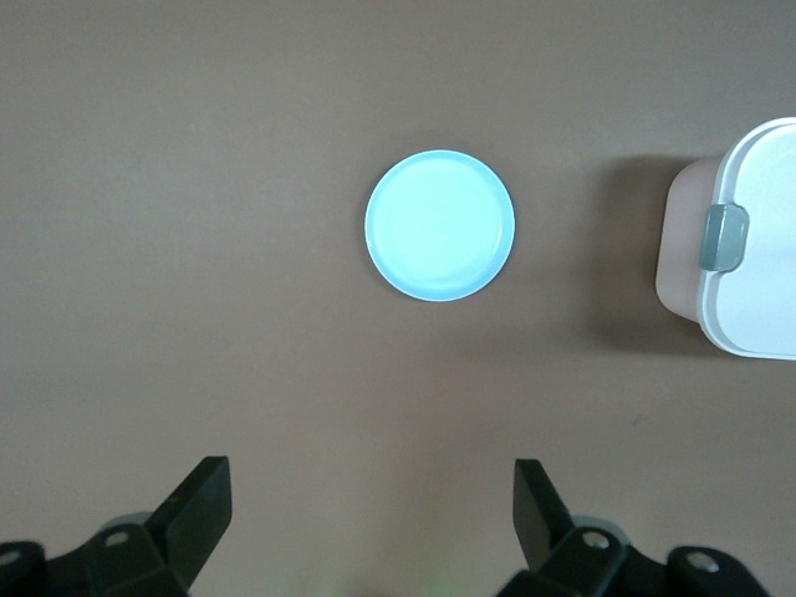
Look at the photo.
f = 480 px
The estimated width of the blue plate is 185 mm.
